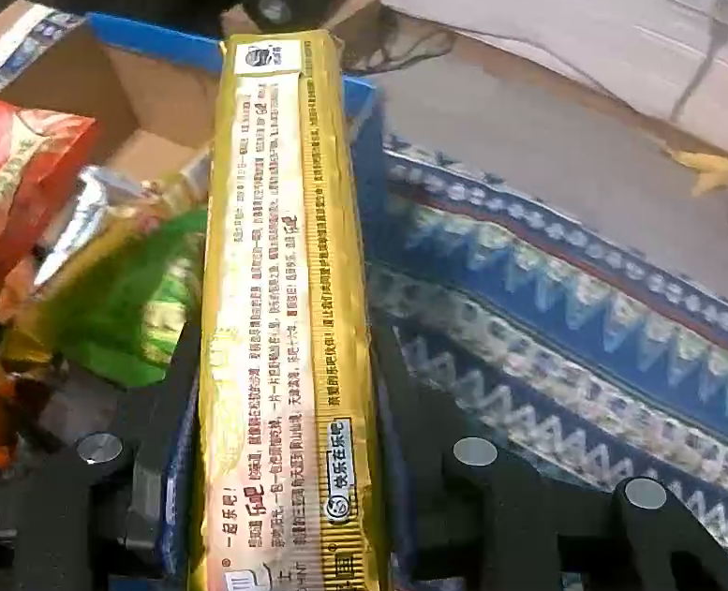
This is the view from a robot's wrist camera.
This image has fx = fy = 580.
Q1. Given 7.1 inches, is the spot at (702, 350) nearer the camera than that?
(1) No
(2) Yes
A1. (1) No

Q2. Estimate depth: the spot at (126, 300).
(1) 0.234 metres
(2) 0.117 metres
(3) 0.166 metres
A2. (1) 0.234 metres

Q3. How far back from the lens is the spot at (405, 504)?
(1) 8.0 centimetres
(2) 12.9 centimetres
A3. (1) 8.0 centimetres

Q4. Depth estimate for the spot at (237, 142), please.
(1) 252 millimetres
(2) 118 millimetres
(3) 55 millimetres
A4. (2) 118 millimetres

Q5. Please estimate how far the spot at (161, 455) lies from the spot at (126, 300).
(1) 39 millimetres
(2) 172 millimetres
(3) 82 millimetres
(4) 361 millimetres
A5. (2) 172 millimetres

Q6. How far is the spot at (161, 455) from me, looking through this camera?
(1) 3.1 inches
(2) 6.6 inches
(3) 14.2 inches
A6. (1) 3.1 inches

